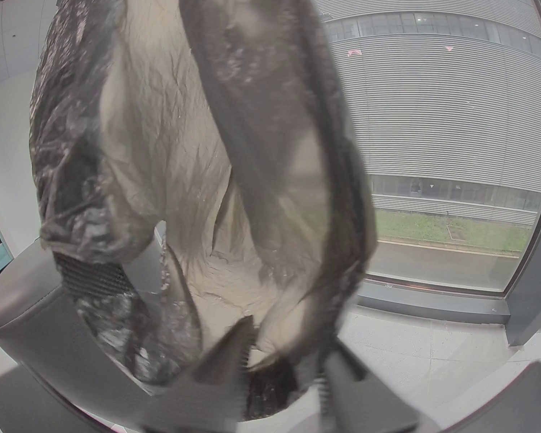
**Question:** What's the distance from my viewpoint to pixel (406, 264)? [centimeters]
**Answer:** Estimated at 45.4 cm.

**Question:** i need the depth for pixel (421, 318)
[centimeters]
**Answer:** Roughly 39.2 cm from the viewpoint.

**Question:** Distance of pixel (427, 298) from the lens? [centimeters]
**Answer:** Around 39.7 cm.

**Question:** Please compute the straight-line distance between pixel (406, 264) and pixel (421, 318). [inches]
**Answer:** 6.5 in

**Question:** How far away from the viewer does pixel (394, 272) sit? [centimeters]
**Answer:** It's 48.3 cm away.

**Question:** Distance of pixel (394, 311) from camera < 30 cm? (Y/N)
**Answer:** N

